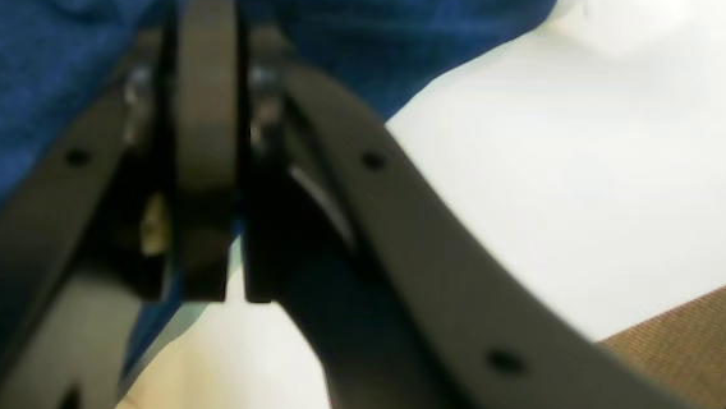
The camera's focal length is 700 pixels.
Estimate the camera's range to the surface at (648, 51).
The range from the camera to the surface at (648, 51) is 16.1cm.
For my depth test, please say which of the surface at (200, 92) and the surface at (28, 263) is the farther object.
Of the surface at (200, 92) and the surface at (28, 263), the one with the larger depth is the surface at (200, 92).
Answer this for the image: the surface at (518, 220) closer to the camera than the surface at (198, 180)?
nope
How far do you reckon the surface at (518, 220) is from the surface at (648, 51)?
In the real scene, the surface at (518, 220) and the surface at (648, 51) are separated by 4.9cm, point to point.
